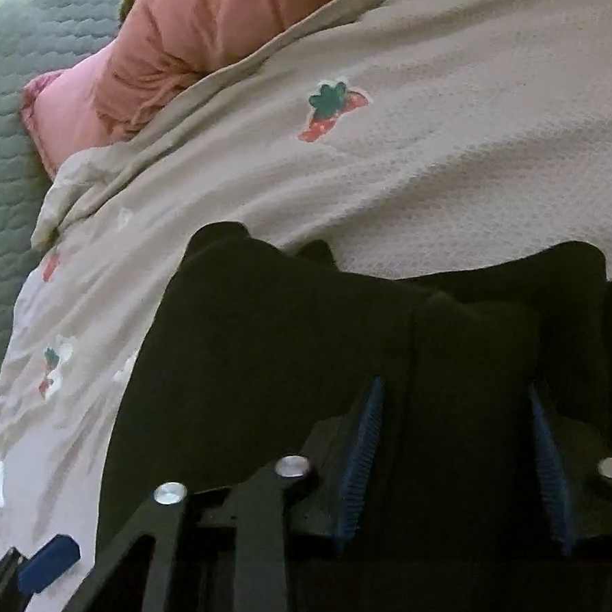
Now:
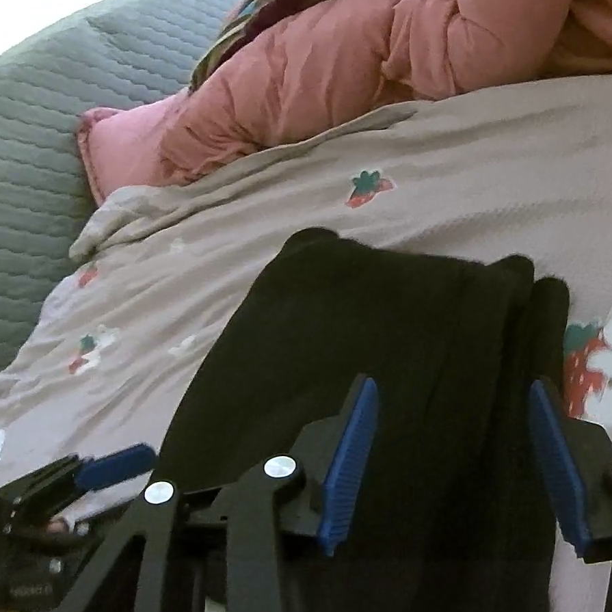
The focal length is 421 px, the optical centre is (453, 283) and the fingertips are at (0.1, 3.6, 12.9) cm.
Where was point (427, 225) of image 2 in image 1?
[420, 162]
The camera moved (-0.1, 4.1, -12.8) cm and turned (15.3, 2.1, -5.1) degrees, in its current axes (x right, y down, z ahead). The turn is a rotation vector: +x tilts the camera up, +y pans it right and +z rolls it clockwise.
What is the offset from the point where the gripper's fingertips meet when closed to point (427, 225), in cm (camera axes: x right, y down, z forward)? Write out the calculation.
In image 1: (420, 162)
Lens distortion: small
With the camera's turn undone = (420, 162) rotated by (-15.3, -2.1, 5.1) degrees = (412, 274)
Parallax in y = 274 − 225 = 49 px
Pixels from centre = 274 − 283 = -9 px
Depth = (focal length × move down − pixels from centre × move ahead) / parallax = (421 × 4.1 − (-9) × (-12.8)) / 49 = (1726.1 − 115.2) / 49 = 1610.9 / 49 = 32.9 cm
Right of the camera = (x − centre x) × depth / focal length = (427 − 453) × 32.9 / 421 = -2.0 cm
Down from the camera = (y − centre y) × depth / focal length = (225 − 283) × 32.9 / 421 = -4.5 cm
From the fingertips = (right, down, depth) − fingertips = (-2.0, -4.5, 32.9) − (0.1, 3.6, 12.9) = (-2.1, -8.1, 20.0) cm
Would the fingertips close on that exact spot? no
